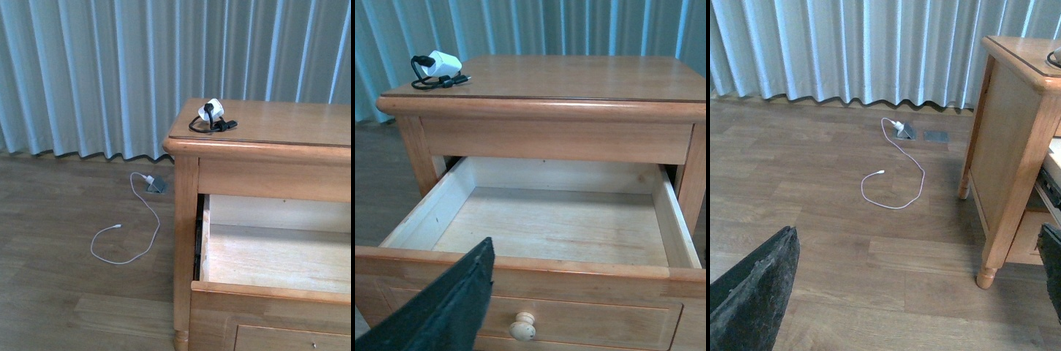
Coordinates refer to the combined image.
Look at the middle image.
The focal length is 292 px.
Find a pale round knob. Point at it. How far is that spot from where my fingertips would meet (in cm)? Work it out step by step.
Where the fingertips would meet: pixel (594, 244), depth ≈ 10.0 cm
Pale round knob: pixel (522, 327), depth ≈ 27.3 cm
Forward = object depth − fingertip depth = 27.3 − 10.0 = 17.3 cm
Right of the fingertips ≈ -5.4 cm
Down from the fingertips ≈ 11.7 cm
Total distance = √(forward² + right² + down²) = √(17.3² + (-5.4)² + 11.7²) = 21.6 cm
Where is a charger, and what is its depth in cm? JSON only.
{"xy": [437, 66], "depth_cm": 41.1}
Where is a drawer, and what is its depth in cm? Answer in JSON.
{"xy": [556, 270], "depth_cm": 25.3}
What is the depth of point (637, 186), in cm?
52.1
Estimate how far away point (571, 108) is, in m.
0.369
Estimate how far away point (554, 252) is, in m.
0.411
